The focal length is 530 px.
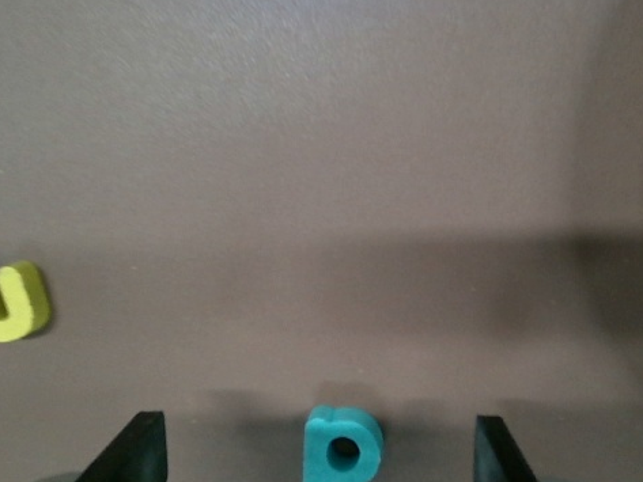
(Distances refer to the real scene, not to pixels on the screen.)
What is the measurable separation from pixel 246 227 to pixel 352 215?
0.034 metres

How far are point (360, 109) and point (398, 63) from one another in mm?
17

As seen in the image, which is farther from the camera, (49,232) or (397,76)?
(49,232)

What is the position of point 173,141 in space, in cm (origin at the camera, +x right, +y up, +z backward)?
(-4.6, 3.1, -16.6)

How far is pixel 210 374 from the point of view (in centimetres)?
17.8

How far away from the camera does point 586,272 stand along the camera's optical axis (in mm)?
149

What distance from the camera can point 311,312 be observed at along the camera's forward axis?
16.8cm

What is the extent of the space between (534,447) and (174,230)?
0.438 feet

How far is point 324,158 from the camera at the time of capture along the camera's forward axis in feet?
0.520

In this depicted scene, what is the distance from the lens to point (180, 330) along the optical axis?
17.7 centimetres

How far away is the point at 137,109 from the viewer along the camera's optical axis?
16.7 cm

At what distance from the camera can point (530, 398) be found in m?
0.159

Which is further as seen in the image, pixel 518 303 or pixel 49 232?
pixel 49 232

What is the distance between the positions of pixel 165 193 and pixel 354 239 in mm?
62

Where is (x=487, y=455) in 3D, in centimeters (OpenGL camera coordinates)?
(4.2, -5.4, -12.9)

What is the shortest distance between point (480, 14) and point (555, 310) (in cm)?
8.9

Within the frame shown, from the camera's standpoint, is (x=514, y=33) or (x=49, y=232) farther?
(x=49, y=232)

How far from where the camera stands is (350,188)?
0.520ft

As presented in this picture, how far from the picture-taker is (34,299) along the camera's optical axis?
0.179 metres

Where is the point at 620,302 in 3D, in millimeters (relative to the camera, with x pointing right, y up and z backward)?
(88, -18, -148)

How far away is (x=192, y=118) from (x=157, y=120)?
0.038 feet
